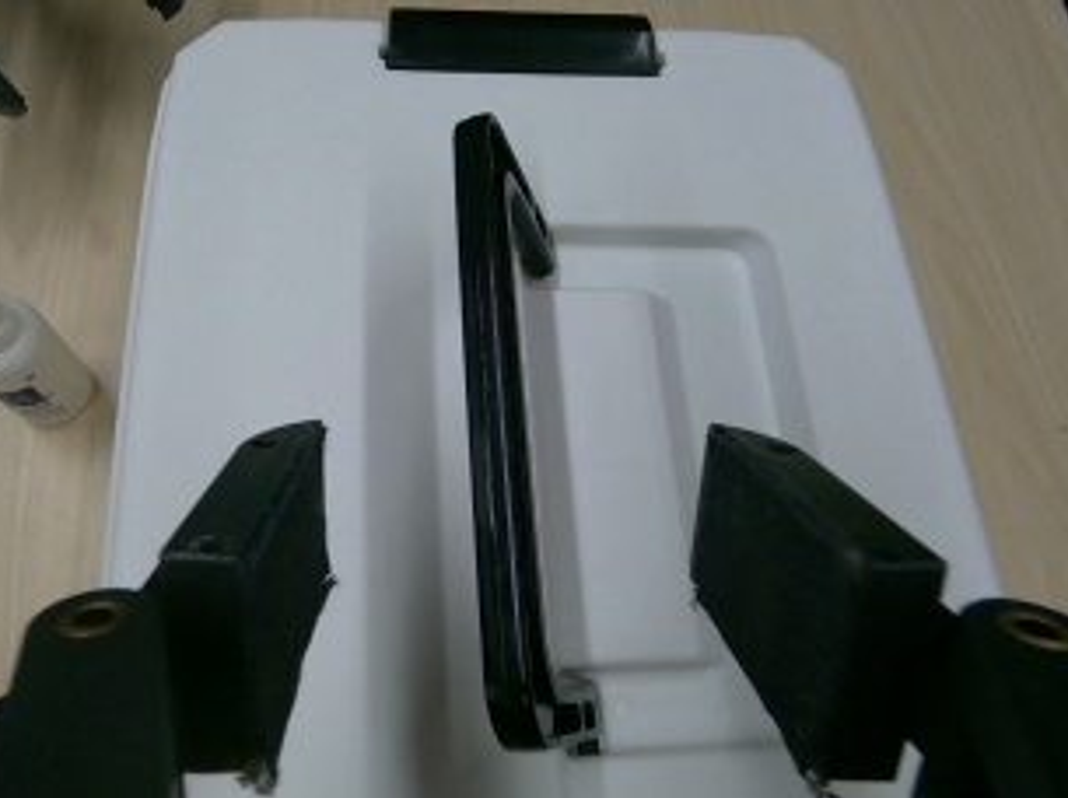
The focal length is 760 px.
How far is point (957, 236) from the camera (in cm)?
35.5
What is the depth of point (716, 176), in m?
0.188
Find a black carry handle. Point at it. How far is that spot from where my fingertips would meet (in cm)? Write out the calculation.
Where the fingertips would meet: at (496, 477), depth ≈ 11.2 cm
Black carry handle: at (544, 701), depth ≈ 11.1 cm
Forward = object depth - fingertip depth = 11.1 - 11.2 = -0.1 cm
Right of the fingertips ≈ 0.7 cm
Down from the fingertips ≈ 3.3 cm
Straight-line distance = sqrt(forward^2 + right^2 + down^2) = sqrt((-0.1)^2 + 0.7^2 + 3.3^2) = 3.4 cm
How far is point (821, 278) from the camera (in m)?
0.181
